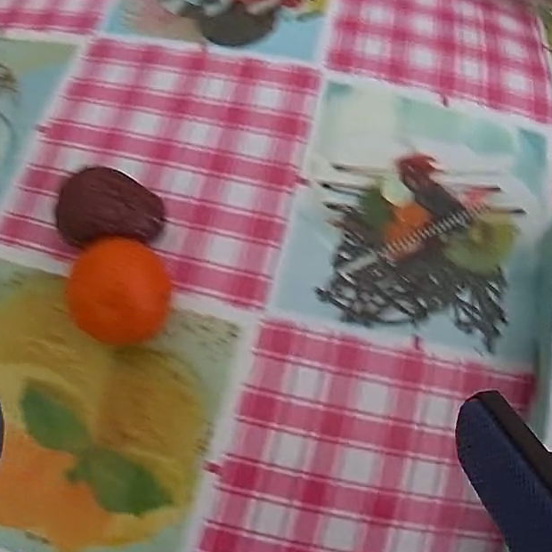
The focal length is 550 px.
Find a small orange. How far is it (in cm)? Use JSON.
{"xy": [118, 285], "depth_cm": 18.5}
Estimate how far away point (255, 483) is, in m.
0.183
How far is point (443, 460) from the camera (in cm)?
18.1
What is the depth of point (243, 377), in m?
0.201
